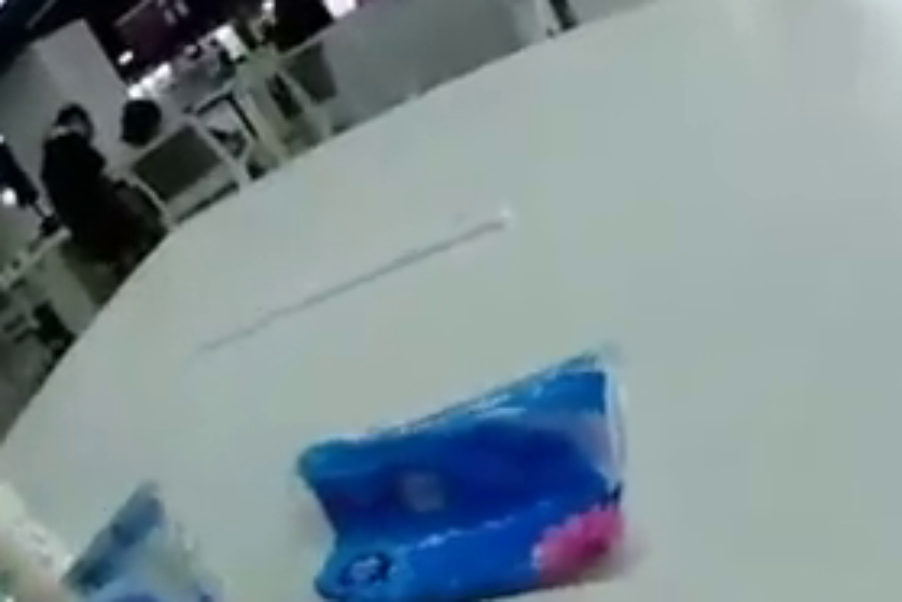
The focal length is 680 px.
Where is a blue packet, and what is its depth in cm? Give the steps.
Location: (486, 500)
Edges: (441, 412), (502, 594)
Span in the image = √((502 − 441)² + (594 − 412)²) = 192 px
Actual span ≈ 7.5 cm
Distance from the camera = focal length × actual span ÷ span in the image = 680 × 7.5 ÷ 192 = 26.6 cm
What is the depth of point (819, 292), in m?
0.278
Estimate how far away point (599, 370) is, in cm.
24.6
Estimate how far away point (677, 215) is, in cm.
38.3
